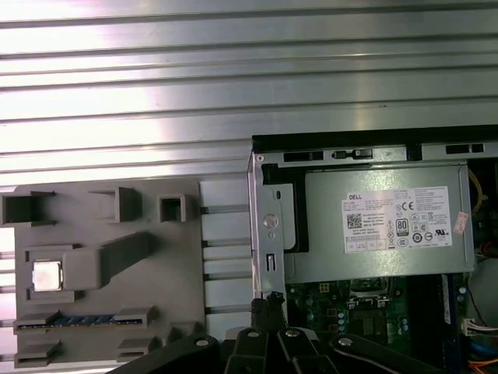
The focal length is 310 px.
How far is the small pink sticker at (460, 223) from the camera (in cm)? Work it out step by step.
Actual size ≈ 1.6 cm
Edges: (457, 233), (464, 213)
Size in pixels = √((464 - 457)² + (233 - 213)²) = 21 px
Distance = focal length × actual size / size in pixels = 310 × 1.6 / 21 = 23.6 cm
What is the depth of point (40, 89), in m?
0.374
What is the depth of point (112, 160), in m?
0.373
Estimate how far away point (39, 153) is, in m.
0.372
